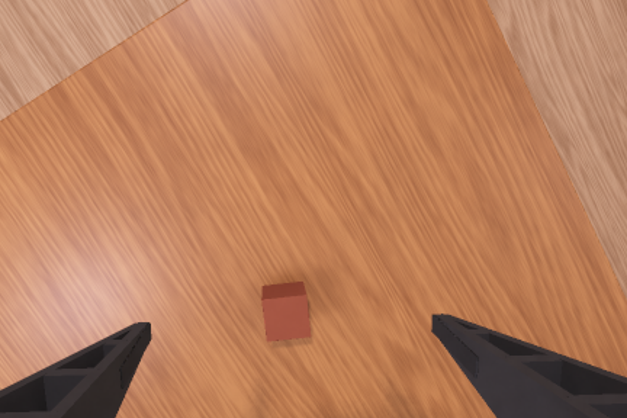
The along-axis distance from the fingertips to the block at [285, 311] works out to 22.2 centimeters.
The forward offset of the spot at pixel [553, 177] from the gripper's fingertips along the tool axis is 25.7 centimeters.
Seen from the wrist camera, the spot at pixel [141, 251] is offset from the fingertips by 12.5 centimeters to the left.
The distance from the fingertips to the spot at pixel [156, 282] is 29.4 centimeters.
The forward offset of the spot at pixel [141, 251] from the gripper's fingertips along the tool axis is 26.4 centimeters.
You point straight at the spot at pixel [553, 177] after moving 26.0 centimeters to the right and 3.6 centimeters up.
